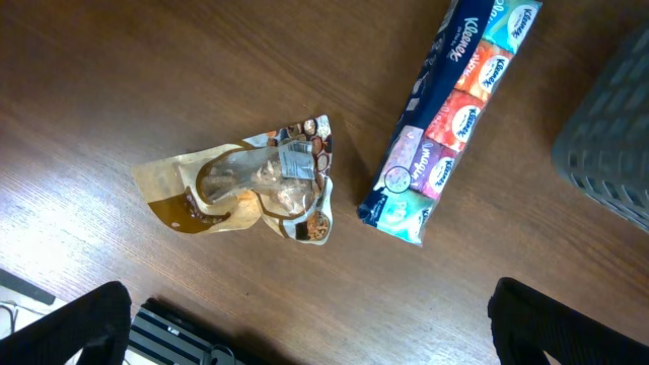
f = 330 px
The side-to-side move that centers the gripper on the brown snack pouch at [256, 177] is 7.5 centimetres left.
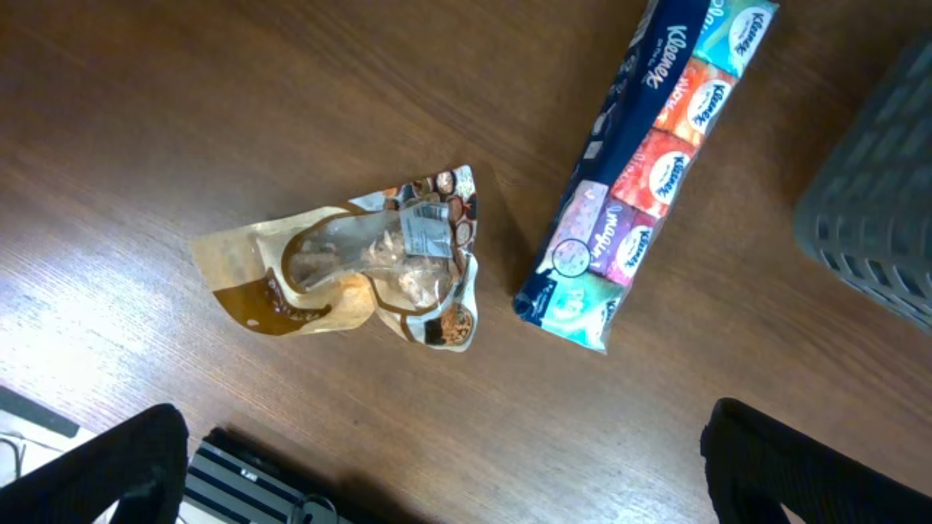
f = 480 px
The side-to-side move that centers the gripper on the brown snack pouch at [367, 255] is 7.6 centimetres left.
